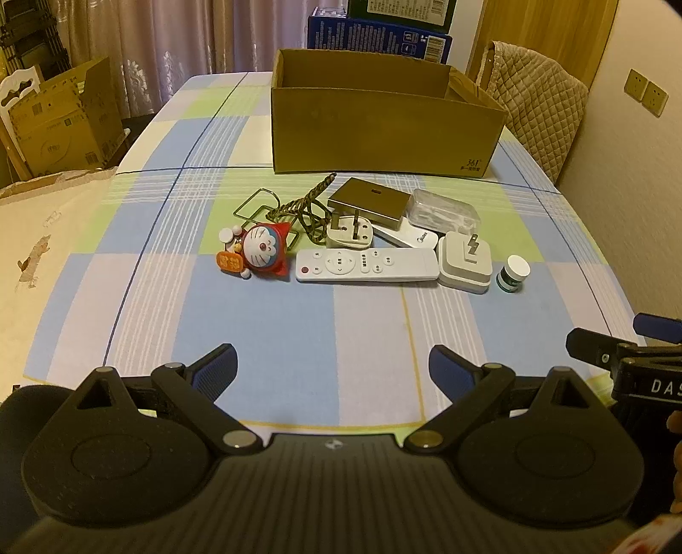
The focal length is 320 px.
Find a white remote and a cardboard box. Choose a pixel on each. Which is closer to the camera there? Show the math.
White remote: pixel (320, 264), depth ~ 32.0 cm
Cardboard box: pixel (344, 110), depth ~ 36.0 cm
Compare the depths: 32.0 < 36.0
Closer: white remote
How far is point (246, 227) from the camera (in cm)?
36.2
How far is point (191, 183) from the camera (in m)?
0.407
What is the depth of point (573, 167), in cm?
85.7
